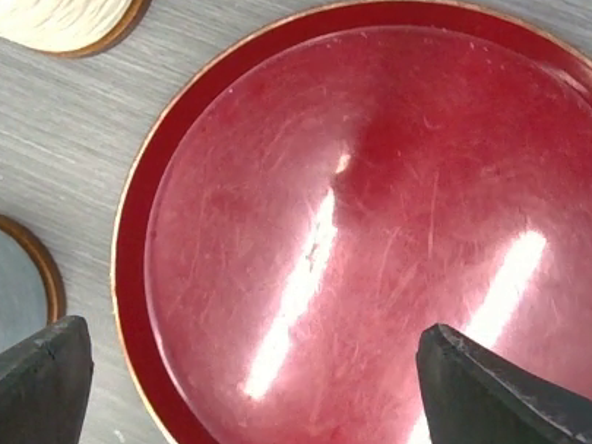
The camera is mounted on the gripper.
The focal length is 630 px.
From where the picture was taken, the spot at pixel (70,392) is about 0.129m away.
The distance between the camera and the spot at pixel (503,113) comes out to 0.329m.
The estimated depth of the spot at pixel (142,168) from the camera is 0.349m.
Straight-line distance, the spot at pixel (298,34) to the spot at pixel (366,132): 0.062m.
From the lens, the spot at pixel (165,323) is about 0.383m away.
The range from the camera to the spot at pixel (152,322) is 0.382m.
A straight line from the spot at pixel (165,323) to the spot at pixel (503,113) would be 0.226m long.
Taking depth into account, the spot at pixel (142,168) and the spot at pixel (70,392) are 0.233m apart.
